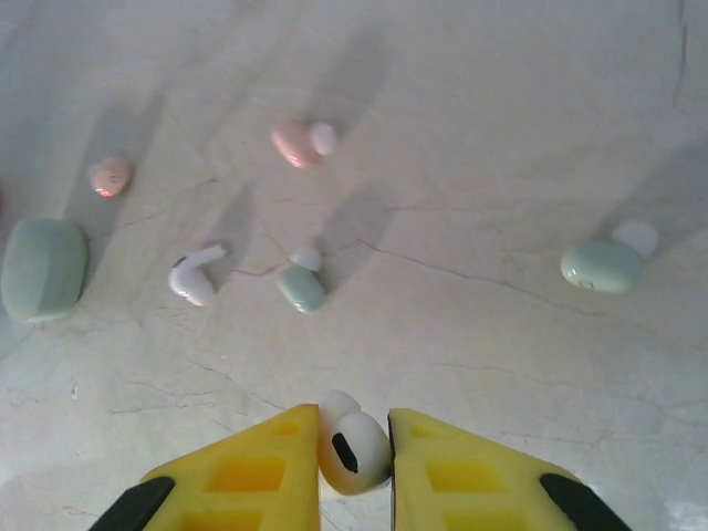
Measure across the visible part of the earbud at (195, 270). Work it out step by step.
Actual span ≈ 2.4 cm
Opposite edges: (187, 298), (202, 250)
Span in pixels = sqrt((202 - 187)^2 + (298 - 250)^2) = 50 px
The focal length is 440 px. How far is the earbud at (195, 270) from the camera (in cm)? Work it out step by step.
Distance from the camera = focal length * actual span / span in pixels = 440 * 2.4 / 50 = 21.1 cm
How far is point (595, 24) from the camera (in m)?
0.141
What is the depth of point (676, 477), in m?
0.133
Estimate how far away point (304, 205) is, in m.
0.188
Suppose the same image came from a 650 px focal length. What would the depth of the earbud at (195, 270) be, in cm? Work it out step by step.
Distance from the camera = focal length * actual span / span in pixels = 650 * 2.4 / 50 = 31.2 cm
